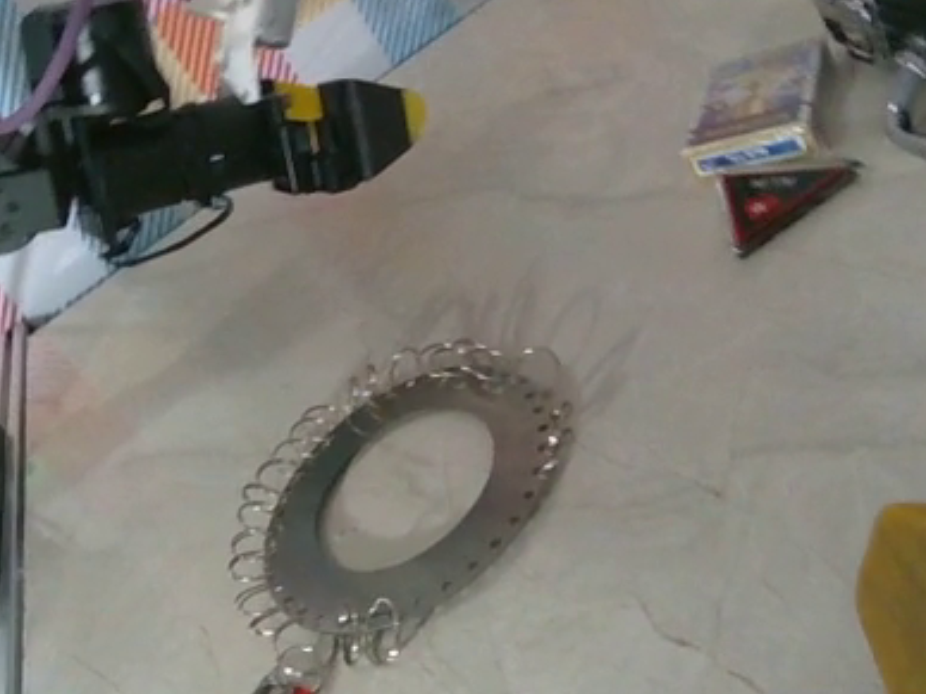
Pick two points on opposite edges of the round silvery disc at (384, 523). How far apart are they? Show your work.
Physical span ≈ 14.0 cm
Edge pixels: (291, 617), (530, 378)
Span in pixels = √((530 − 291)² + (617 − 378)²) = 338 px
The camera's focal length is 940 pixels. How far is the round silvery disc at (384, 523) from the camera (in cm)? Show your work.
Distance from the camera = focal length × physical span / span in pixels = 940 × 14.0 / 338 = 38.9 cm
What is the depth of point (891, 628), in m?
0.089
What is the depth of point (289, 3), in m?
0.563
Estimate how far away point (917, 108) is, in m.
0.415
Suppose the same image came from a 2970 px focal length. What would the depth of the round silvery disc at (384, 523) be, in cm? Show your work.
Distance from the camera = focal length × physical span / span in pixels = 2970 × 14.0 / 338 = 123.0 cm
